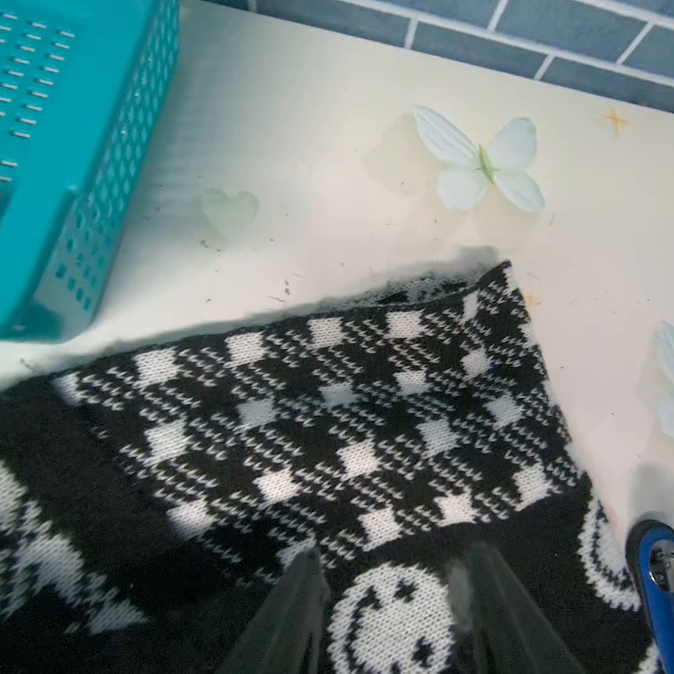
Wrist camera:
Prompt: With the gripper at the image centre, which of its sides is more likely to bump the teal basket @ (1, 104), left or right?
Response: Left

Prompt: Which answer, right or left, is the mistaken side of the gripper where the long black-and-white knitted scarf @ (80, 525) sits in the camera view?
Response: Right

Prompt: Which way should the long black-and-white knitted scarf @ (80, 525) slide to reach the farther side edge of the photo, right or left?
Response: Right

